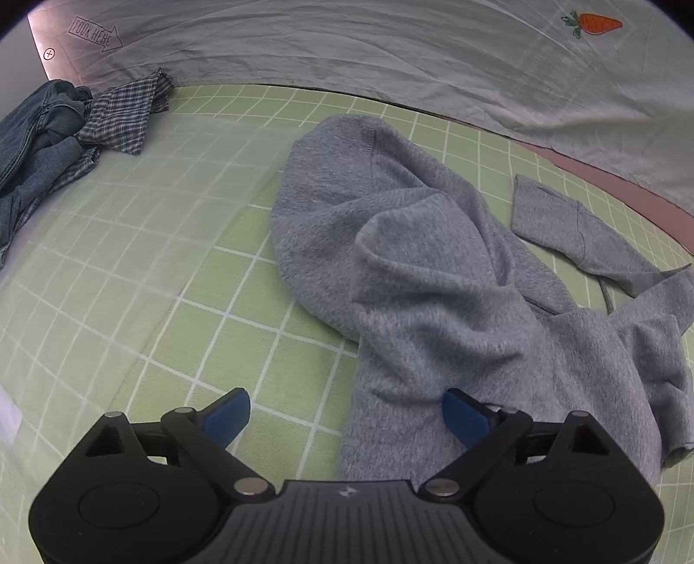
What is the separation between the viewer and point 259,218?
9.12 inches

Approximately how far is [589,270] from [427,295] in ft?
0.66

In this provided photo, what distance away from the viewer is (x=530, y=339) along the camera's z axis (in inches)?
5.67

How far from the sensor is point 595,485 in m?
0.05

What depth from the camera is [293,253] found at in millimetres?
187

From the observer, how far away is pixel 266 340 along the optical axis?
0.19m

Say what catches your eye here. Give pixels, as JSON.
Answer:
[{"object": "grey sweatshirt", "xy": [434, 277]}]

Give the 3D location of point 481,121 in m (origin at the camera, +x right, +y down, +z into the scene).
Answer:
(0.160, -0.230, 0.310)

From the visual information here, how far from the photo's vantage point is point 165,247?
0.22m

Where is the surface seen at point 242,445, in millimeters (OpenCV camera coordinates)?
(-57, 71, 160)

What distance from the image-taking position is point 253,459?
0.516 feet

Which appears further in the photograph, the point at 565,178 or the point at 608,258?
the point at 565,178

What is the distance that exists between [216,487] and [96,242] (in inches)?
10.49

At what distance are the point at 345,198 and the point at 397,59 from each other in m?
0.24

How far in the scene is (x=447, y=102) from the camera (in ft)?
1.01

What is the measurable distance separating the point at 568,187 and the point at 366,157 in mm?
252

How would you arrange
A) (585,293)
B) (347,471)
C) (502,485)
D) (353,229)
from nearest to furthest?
(502,485) < (347,471) < (353,229) < (585,293)

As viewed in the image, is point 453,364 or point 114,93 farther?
point 114,93
